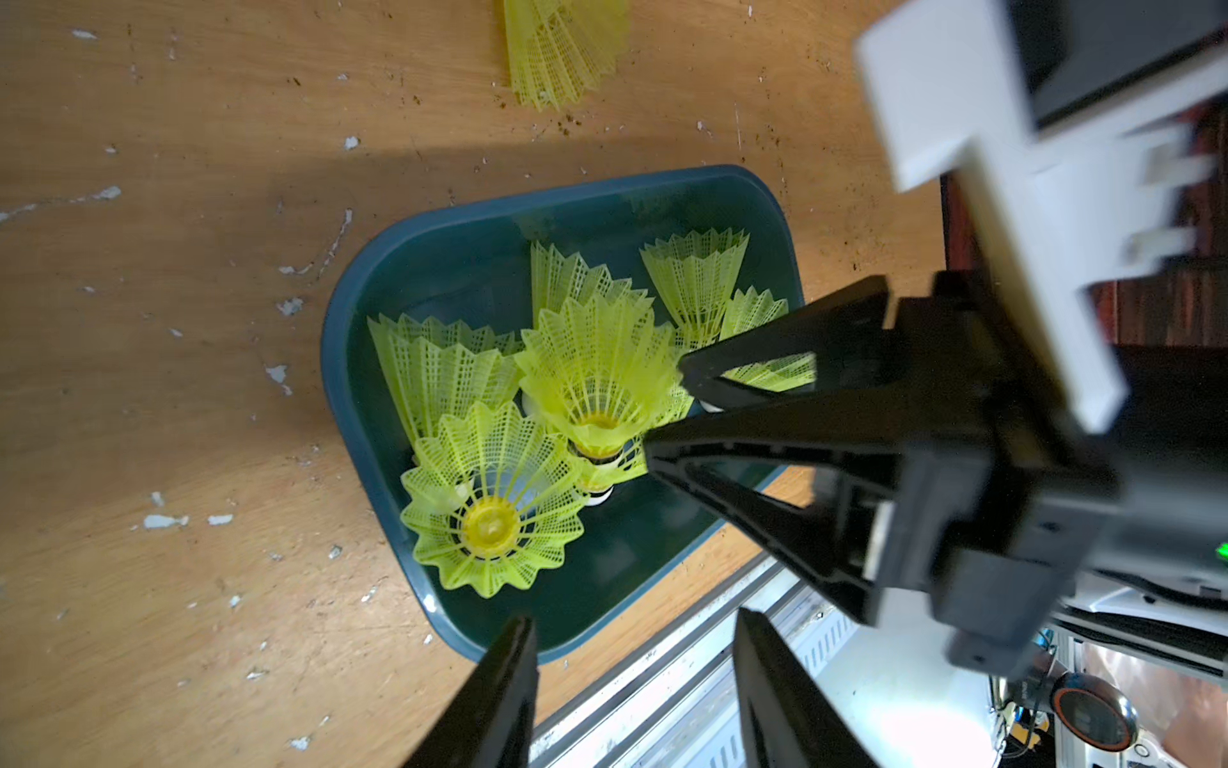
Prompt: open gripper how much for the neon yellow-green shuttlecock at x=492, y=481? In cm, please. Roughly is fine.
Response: The physical width of the neon yellow-green shuttlecock at x=492, y=481 comes out to 7 centimetres.

